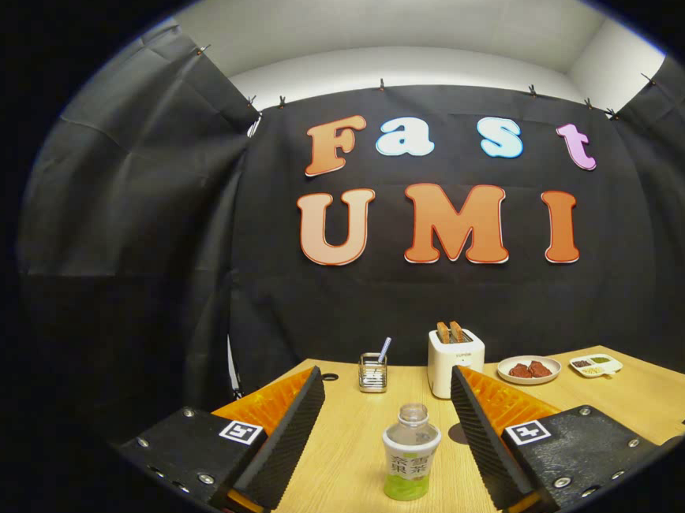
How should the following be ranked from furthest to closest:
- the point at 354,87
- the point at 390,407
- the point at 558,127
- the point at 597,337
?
1. the point at 354,87
2. the point at 558,127
3. the point at 597,337
4. the point at 390,407

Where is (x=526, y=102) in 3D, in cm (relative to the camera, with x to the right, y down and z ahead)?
(82.1, -88.0, 78.4)

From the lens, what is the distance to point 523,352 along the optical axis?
0.649 m

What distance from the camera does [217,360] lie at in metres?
0.864

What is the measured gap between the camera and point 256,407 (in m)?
0.095

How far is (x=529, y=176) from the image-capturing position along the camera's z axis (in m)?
0.727

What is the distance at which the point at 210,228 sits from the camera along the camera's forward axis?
0.941m

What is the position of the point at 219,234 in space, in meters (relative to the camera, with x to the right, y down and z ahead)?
(-0.503, -0.103, 0.968)

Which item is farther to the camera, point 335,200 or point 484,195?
point 335,200

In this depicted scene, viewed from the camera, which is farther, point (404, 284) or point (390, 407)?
point (404, 284)

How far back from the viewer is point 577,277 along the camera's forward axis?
62.1cm

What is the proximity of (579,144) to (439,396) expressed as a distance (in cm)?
127.3

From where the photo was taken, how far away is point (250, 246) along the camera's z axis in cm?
101.8

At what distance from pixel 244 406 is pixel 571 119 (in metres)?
1.536

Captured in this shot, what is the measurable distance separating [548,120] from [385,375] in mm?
1353

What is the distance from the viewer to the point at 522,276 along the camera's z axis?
68.9 cm

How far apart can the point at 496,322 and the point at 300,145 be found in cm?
113.0

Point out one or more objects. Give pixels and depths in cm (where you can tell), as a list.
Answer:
- bottle [410, 452]
- small divided dish [595, 364]: 38.2 cm
- white toaster [454, 360]
- glass [372, 372]
- plate [529, 369]: 50.0 cm
- counter [345, 466]
